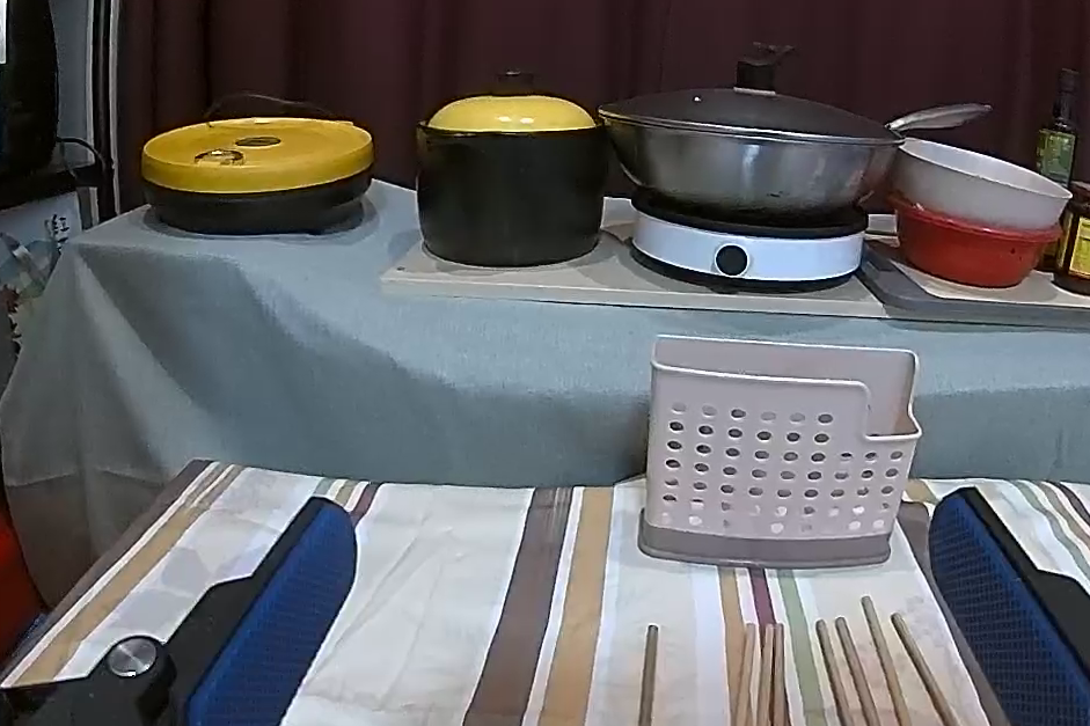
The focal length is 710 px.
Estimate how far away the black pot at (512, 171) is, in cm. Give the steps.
True size ≈ 20.5 cm
Edges: (418, 174), (607, 174)
Apparent size = 607 - 418 = 189 px
Depth = focal length * true size / apparent size = 710 * 20.5 / 189 = 77.0 cm
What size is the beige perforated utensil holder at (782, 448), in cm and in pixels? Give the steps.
True size ≈ 15.9 cm
Edges: (775, 568), (788, 344)
Apparent size = sqrt((788 - 775)^2 + (568 - 344)^2) = 224 px
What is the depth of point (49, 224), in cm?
75.7
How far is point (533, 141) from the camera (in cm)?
69.5
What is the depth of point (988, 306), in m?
0.688
